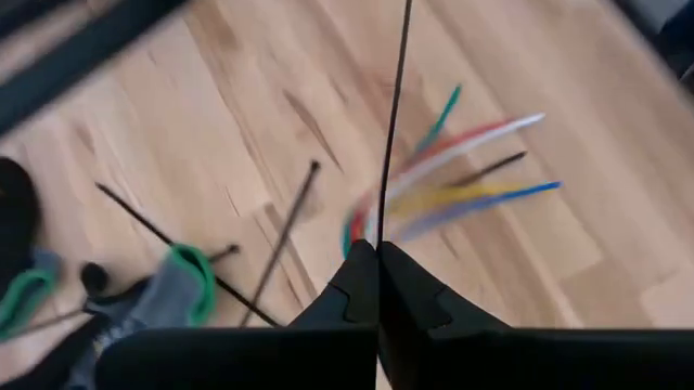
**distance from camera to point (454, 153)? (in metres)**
0.31

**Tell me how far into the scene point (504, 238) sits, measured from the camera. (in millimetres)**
295

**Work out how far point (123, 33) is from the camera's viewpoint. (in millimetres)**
371

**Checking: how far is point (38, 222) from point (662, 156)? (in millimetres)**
580

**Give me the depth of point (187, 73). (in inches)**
14

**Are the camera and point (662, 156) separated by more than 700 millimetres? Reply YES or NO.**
NO

